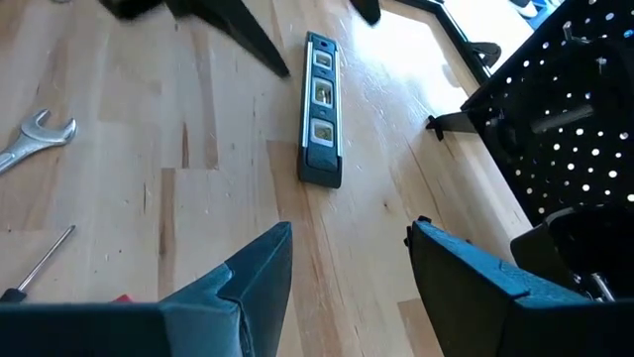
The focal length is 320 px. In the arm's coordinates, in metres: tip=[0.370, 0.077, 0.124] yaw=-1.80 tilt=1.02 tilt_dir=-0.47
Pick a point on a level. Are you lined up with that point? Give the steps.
Level: pixel (320, 108)
Going straight down, the gripper lands at: (263, 318)
Gap right in the picture ≈ 0.033 m
Gap up in the picture ≈ 0.202 m
Picture right, in the arm's axes = (cos(yaw), sin(yaw)) = (cos(-1.80), sin(-1.80)) = (-0.227, -0.974)
Picture up, in the arm's axes = (-sin(yaw), cos(yaw)) = (0.974, -0.227)
Move = gap right × picture right + gap up × picture up = 0.033 × (-0.227, -0.974) + 0.202 × (0.974, -0.227) = (0.189, -0.078) m
New position = tip + move = (0.370, 0.077) + (0.189, -0.078) = (0.559, -0.001) m
Length of the move = √(0.189² + (-0.078)²) = 0.204 m
Lined up (within 0.02 m)? 0.204 ≥ 0.02, so no
